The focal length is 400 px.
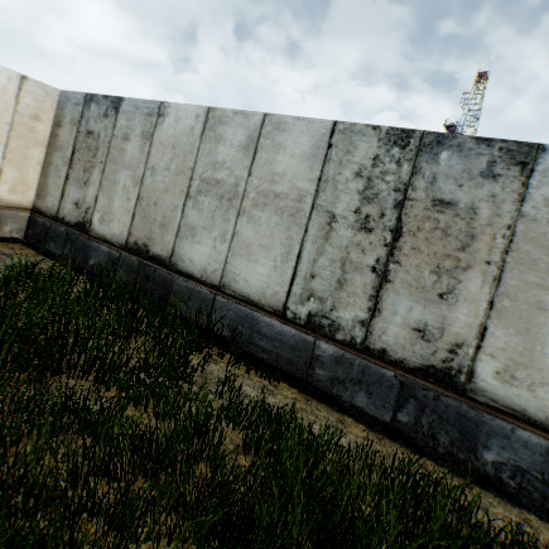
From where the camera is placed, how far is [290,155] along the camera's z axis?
593 centimetres

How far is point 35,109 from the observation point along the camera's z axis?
28.4ft

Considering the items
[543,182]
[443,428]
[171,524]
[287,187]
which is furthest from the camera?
[287,187]

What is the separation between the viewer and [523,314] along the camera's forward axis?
4.54 m

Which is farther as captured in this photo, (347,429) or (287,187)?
(287,187)

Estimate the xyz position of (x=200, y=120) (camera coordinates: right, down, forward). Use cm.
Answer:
(-131, -273, 682)

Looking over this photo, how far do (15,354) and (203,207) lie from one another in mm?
3549

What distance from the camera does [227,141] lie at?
21.4ft

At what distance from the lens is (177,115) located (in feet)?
23.3

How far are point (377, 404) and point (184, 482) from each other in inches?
109

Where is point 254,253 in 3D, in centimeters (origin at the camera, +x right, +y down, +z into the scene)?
(-32, -36, 625)

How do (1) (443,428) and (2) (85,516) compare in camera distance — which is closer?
(2) (85,516)

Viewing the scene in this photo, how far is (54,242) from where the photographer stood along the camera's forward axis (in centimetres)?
881

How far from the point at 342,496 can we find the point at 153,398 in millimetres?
2180

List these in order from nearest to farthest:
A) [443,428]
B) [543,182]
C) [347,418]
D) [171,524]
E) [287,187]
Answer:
1. [171,524]
2. [543,182]
3. [443,428]
4. [347,418]
5. [287,187]

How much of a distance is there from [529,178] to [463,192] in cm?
66

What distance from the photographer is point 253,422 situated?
445 centimetres

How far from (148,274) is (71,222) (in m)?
2.71

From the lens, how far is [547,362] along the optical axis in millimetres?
4450

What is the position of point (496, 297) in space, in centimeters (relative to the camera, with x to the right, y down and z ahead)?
(248, 23, 466)

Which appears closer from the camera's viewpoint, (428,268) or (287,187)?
(428,268)

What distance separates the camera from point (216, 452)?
3707mm

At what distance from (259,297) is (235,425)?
2.20 m
